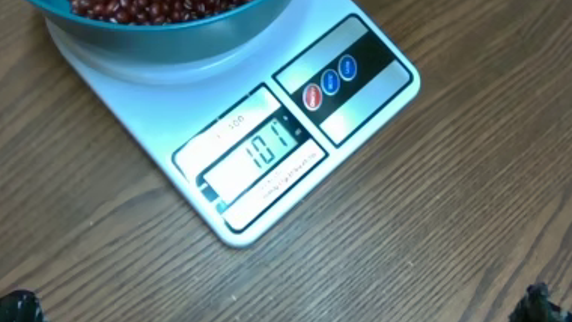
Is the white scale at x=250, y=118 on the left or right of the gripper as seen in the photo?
Left.
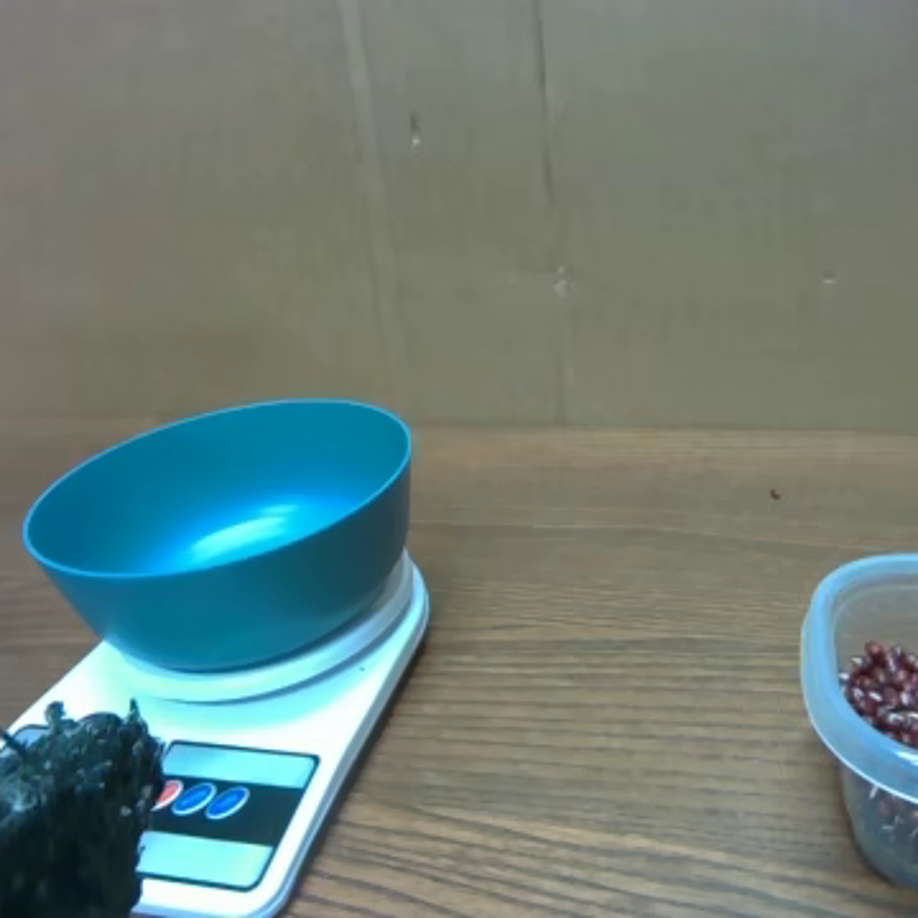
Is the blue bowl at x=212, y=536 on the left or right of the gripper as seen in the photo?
Left.
